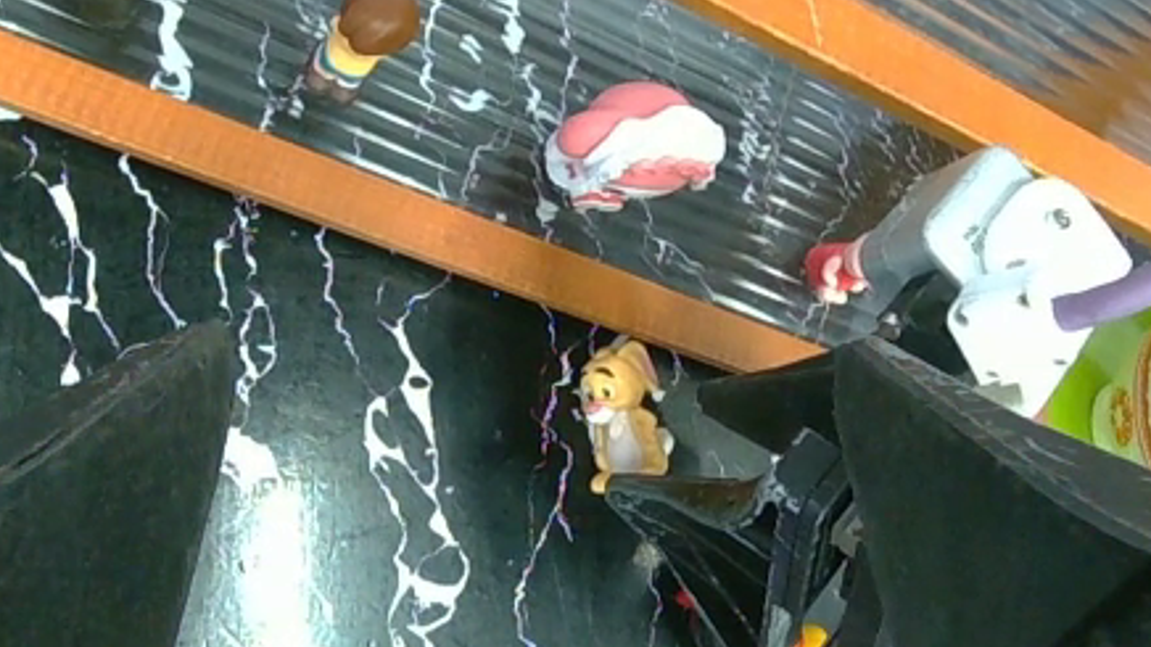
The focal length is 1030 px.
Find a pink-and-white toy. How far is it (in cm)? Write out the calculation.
Pixel: (634, 143)
Opposite edges: (619, 86), (647, 199)
Apparent size = √((647 - 619)² + (199 - 86)²) = 116 px
Physical size ≈ 3.8 cm
Depth = focal length × physical size / apparent size = 1030 × 3.8 / 116 = 33.7 cm
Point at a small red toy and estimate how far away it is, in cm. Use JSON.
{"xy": [835, 273], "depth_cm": 40.1}
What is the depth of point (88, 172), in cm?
31.8
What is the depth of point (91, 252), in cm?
31.3
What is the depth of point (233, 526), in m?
0.315
